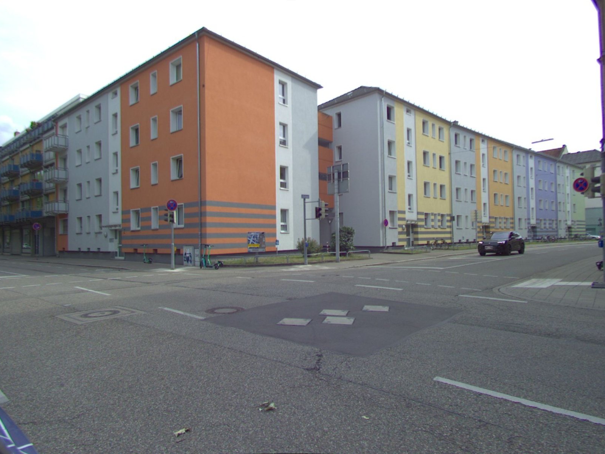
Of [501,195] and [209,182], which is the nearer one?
[209,182]

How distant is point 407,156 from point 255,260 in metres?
17.0

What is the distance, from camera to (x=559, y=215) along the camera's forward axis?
59.2m

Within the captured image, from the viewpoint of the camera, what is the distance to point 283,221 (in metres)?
25.2

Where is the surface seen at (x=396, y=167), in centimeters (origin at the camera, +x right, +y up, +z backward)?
(765, 469, -3081)

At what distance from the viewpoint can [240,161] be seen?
21858mm

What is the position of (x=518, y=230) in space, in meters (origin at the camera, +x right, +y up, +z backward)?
(27.88, -0.38, -49.46)

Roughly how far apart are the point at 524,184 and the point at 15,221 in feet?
201

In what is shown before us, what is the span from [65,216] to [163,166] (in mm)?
15621

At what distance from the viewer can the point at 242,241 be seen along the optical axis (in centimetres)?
2175

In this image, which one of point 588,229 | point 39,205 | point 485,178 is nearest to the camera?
point 39,205

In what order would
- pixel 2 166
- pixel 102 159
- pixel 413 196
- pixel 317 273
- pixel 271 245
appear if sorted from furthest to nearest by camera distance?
pixel 2 166 > pixel 413 196 > pixel 102 159 > pixel 271 245 > pixel 317 273

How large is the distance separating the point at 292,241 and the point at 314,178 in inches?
200

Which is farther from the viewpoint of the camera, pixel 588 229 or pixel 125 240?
pixel 588 229

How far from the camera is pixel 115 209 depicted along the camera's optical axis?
27136mm

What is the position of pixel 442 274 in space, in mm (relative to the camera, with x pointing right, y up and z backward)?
(5718, -1872, -15517)

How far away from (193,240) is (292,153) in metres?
9.11

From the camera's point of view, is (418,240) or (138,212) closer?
(138,212)

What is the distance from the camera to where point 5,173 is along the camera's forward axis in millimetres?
42407

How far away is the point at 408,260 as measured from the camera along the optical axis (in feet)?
82.9

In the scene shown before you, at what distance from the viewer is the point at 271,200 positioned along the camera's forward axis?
2371 cm

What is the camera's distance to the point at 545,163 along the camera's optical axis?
185 feet

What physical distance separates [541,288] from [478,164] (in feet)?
115
